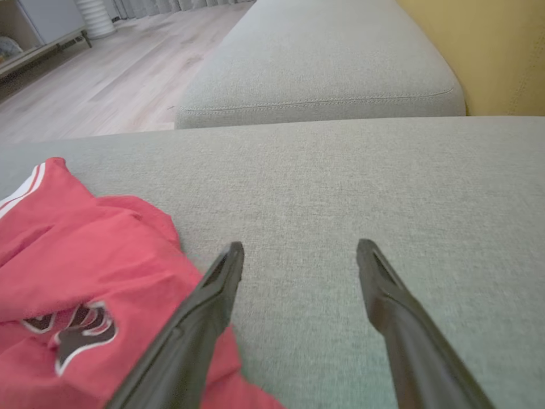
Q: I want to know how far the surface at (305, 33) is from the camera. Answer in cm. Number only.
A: 68
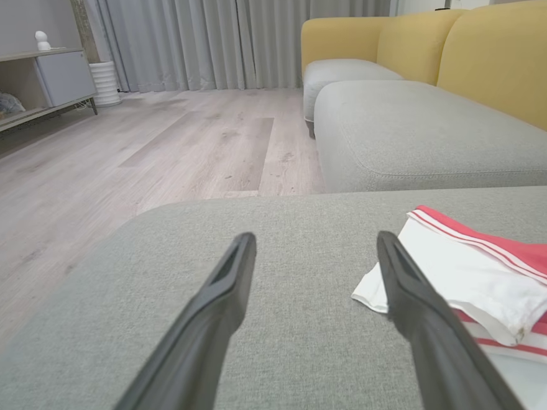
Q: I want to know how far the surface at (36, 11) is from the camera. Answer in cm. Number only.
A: 255
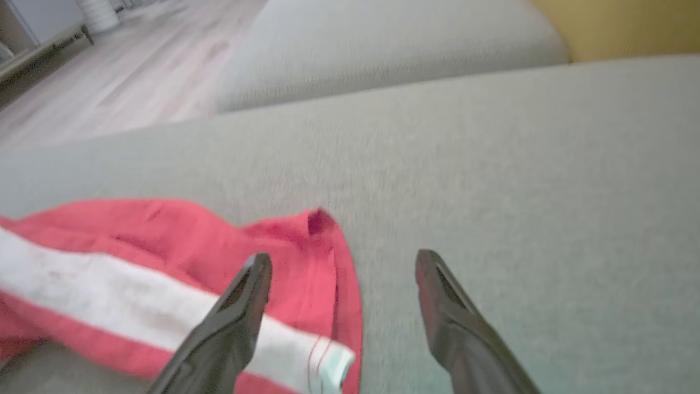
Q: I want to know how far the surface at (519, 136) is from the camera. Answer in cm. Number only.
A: 28
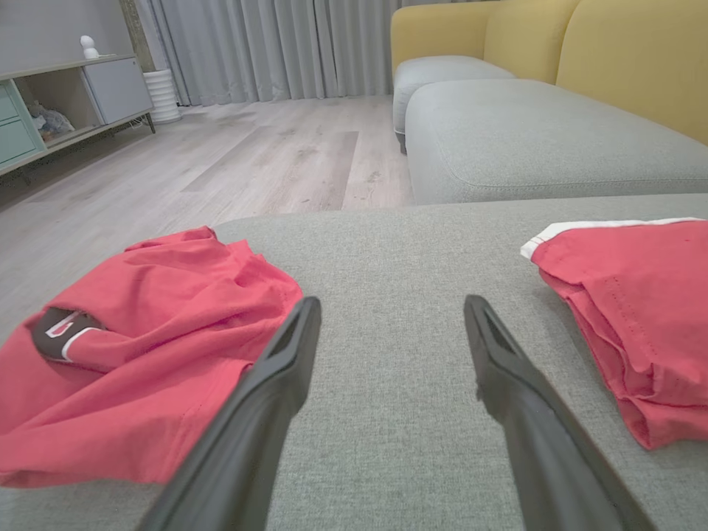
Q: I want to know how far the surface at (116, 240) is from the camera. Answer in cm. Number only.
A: 132
